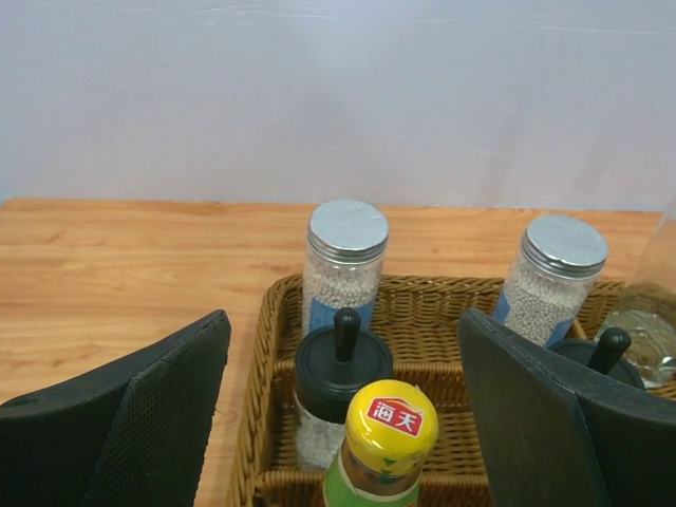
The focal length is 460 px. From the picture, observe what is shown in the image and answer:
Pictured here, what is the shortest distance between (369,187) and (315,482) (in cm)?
41.1

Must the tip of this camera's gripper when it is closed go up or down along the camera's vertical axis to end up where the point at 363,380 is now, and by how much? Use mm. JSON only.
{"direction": "down", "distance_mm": 56}

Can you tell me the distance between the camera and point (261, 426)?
1.010 feet

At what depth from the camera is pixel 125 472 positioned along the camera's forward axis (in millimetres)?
78

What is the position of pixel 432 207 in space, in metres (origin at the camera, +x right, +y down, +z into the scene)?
(0.131, -0.063, 0.630)

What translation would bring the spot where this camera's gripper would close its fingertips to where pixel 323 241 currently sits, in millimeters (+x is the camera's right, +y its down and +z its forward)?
(-11, -28, 158)

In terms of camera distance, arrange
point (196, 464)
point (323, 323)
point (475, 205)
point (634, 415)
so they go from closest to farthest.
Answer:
point (634, 415) < point (196, 464) < point (323, 323) < point (475, 205)

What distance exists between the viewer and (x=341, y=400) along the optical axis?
263 millimetres

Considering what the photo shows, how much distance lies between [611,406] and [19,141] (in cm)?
67.2

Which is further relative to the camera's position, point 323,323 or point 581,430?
point 323,323

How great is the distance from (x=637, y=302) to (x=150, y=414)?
395mm

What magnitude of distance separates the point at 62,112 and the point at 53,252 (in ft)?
0.545

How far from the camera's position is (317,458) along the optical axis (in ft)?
0.986

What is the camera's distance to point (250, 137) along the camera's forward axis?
1.853ft

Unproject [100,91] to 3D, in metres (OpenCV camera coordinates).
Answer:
(-0.272, -0.186, 0.526)

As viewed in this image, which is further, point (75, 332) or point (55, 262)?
point (55, 262)

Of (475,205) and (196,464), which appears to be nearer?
(196,464)

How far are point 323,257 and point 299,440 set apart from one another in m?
0.126

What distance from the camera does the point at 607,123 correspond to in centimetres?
56.5

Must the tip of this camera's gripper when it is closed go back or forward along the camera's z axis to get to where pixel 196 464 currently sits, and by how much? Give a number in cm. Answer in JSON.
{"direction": "back", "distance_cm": 3.2}

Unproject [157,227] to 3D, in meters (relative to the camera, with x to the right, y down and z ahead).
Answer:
(-0.224, -0.032, 0.570)

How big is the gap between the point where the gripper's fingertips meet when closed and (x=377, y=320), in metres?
0.303

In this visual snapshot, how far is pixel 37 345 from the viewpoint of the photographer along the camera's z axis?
0.425 metres

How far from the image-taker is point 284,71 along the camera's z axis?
1.698ft

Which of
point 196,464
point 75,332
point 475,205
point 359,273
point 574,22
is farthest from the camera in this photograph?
point 475,205

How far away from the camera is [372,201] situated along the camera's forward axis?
62.7cm

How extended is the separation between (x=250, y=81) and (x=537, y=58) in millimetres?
328
